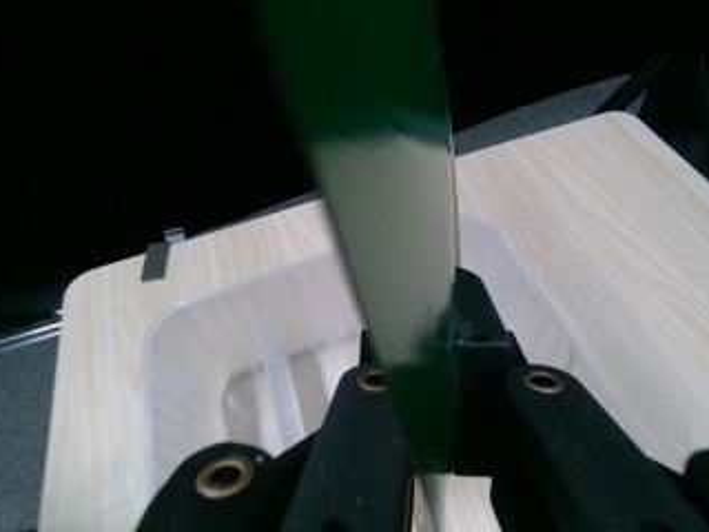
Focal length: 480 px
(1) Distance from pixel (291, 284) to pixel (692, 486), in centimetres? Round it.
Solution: Approximately 29cm
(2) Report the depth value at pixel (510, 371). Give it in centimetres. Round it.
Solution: Approximately 7cm
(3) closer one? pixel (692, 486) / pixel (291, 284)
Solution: Pixel (692, 486)
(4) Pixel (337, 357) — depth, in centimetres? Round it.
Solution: Approximately 38cm
